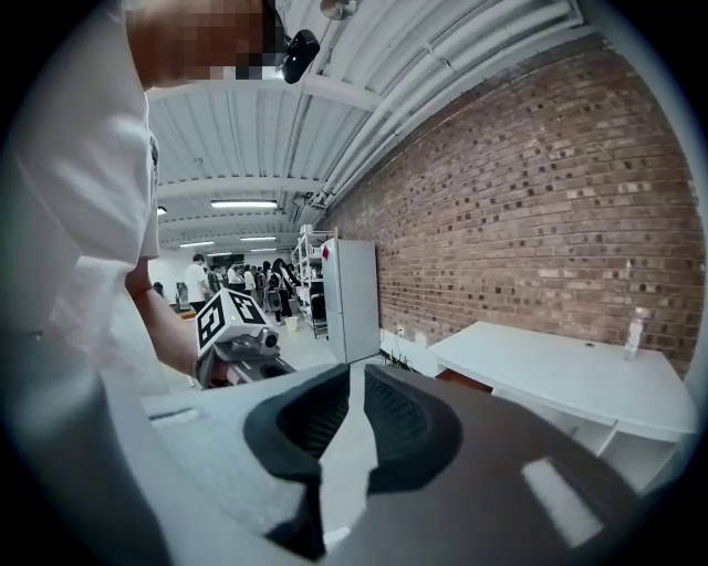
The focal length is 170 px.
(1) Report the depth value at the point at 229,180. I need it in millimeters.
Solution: About 2257 mm
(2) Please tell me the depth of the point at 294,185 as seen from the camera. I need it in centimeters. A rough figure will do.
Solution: About 277 cm
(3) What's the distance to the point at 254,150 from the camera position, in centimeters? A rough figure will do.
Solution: About 181 cm
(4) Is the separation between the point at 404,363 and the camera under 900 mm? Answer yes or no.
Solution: No
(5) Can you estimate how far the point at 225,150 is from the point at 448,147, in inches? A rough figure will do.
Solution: About 106 in
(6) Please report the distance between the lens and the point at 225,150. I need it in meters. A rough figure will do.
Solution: About 1.62 m
